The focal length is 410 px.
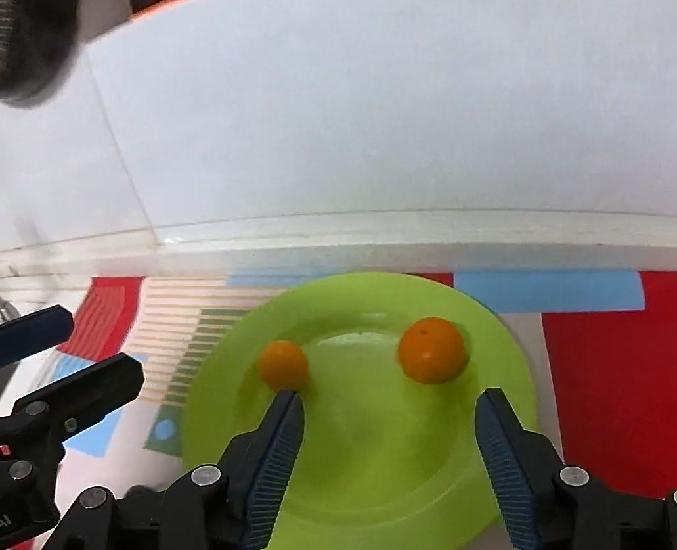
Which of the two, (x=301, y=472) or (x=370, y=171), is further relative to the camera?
(x=370, y=171)

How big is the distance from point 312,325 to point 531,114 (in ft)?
0.69

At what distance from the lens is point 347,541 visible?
171mm

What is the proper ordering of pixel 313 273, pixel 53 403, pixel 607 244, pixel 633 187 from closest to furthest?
1. pixel 53 403
2. pixel 633 187
3. pixel 607 244
4. pixel 313 273

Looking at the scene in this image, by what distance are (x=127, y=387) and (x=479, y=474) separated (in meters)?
0.17

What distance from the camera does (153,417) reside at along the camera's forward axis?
10.43 inches

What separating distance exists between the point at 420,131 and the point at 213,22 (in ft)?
0.52

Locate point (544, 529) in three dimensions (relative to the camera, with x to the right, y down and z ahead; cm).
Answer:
(3.9, 5.0, 6.0)

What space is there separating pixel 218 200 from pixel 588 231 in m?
0.29

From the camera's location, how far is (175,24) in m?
0.22

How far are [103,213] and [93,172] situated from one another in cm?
4.8

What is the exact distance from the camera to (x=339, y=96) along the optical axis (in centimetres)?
24.6

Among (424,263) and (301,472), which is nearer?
(301,472)

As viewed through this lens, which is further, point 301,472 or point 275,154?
point 275,154

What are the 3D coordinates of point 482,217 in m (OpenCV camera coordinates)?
(0.106, -0.043, 0.283)

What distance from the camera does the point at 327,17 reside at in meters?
0.21

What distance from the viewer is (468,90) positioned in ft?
0.74

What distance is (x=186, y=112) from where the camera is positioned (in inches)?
10.66

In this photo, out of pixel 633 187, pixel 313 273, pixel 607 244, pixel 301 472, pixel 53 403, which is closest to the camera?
pixel 53 403

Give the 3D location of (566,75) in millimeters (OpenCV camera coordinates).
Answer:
(137, -127, 201)

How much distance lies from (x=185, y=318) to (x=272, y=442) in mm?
270

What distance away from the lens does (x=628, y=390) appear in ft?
0.67

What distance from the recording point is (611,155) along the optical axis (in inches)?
8.90
